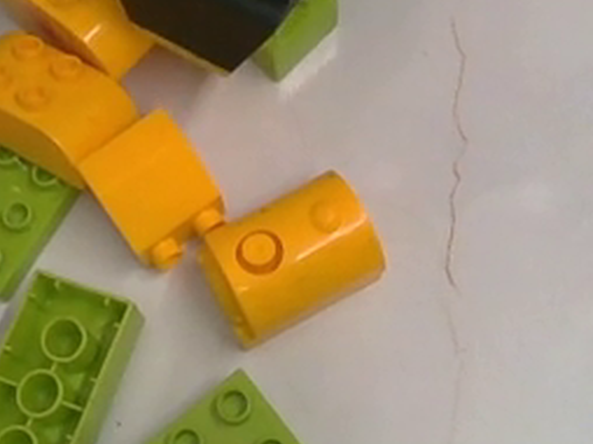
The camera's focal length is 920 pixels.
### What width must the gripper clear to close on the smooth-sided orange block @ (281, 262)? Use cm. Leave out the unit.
3.2

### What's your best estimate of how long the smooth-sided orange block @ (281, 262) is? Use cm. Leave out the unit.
4.8

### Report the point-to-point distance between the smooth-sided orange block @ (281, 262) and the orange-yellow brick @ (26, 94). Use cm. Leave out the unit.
9.5

